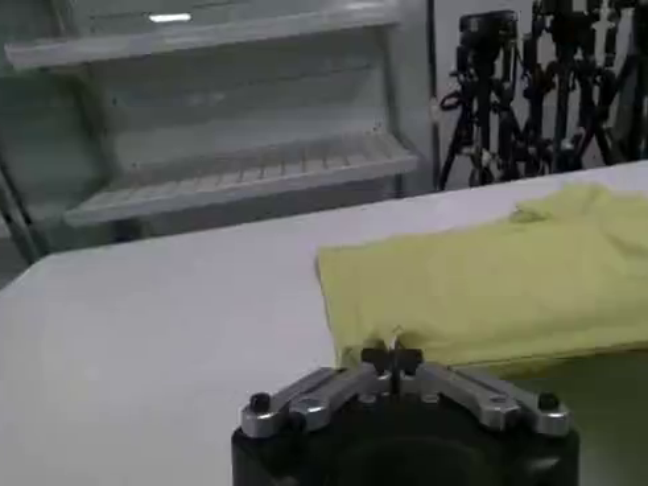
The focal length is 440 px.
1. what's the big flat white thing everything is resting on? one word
Table
2. If you measured straight from the surface at (37, 354) to the T-shirt at (574, 277) with a ruler, what would you get?
Approximately 21.4 inches.
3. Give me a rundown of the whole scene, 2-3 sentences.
A yellow-green shirt lies on the right side of a white table, with the gripper's closed fingers at its near edge. The left part of the table is bare. Behind the table there's a light-colored shelving unit on the left and a group of black tripods on the right.
4. depth from camera for the T-shirt at (574, 277)
Approximately 16.5 inches.
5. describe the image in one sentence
A robot gripper is at the edge of a yellow-green shirt lying on a white table, with empty shelves and black tripods in the background.
